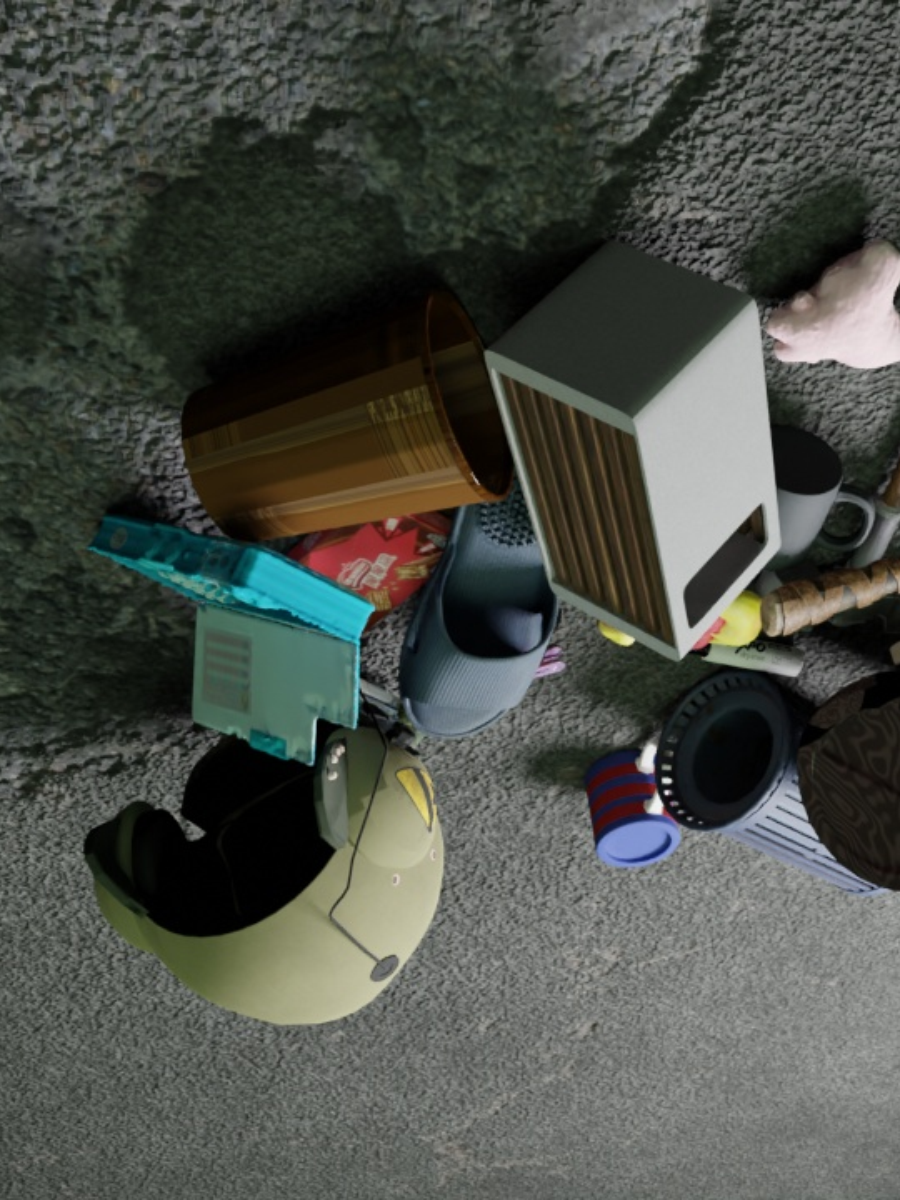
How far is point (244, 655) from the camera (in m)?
0.95
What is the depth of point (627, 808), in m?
1.31
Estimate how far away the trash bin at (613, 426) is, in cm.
97.1
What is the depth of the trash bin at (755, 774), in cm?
134.0
